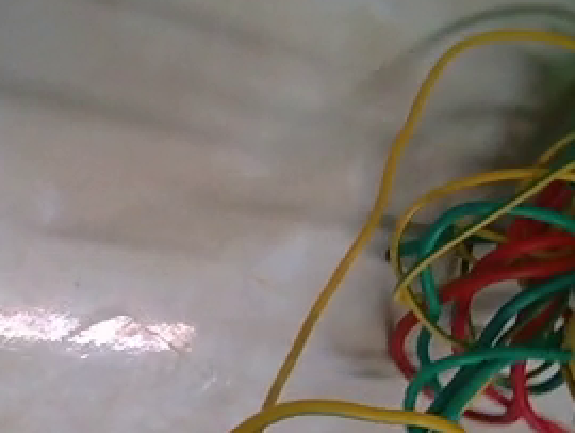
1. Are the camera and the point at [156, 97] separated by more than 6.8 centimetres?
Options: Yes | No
Yes
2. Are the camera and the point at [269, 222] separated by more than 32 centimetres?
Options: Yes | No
No
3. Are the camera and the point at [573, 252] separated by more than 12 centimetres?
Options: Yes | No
Yes
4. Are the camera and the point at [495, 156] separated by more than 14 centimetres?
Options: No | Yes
Yes
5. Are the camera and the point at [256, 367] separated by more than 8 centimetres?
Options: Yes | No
Yes
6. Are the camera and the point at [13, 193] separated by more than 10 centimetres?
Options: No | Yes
Yes
